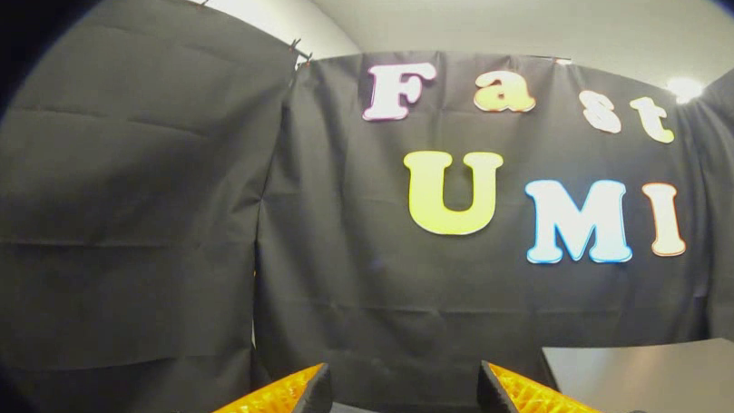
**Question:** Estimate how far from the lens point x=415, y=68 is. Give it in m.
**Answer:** 1.105m

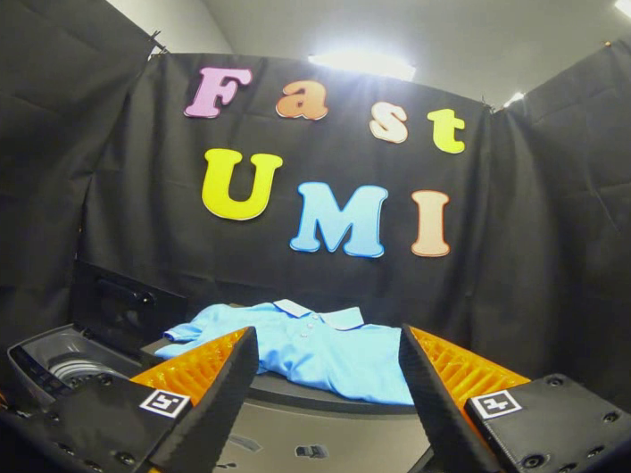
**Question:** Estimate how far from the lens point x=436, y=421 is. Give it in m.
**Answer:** 0.078m

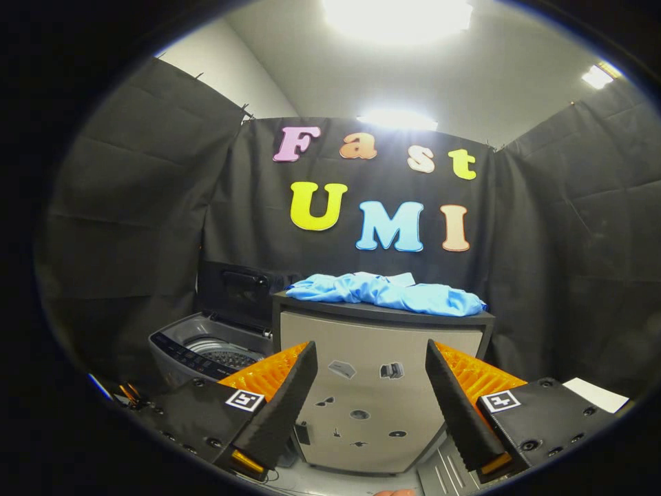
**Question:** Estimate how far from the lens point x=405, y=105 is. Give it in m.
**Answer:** 2.044m

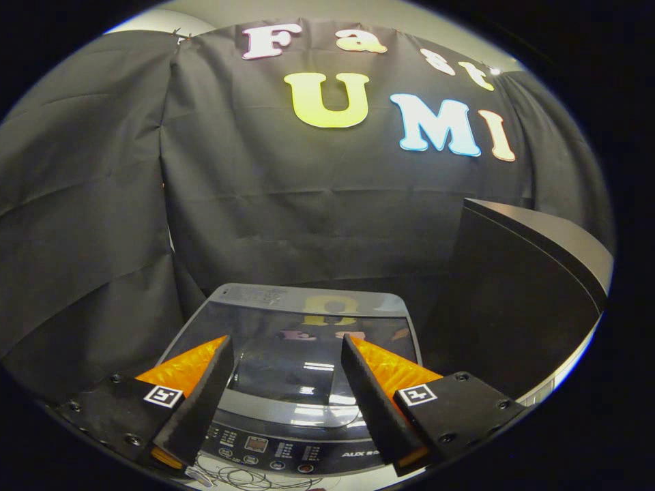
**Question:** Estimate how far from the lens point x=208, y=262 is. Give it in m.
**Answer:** 0.717m

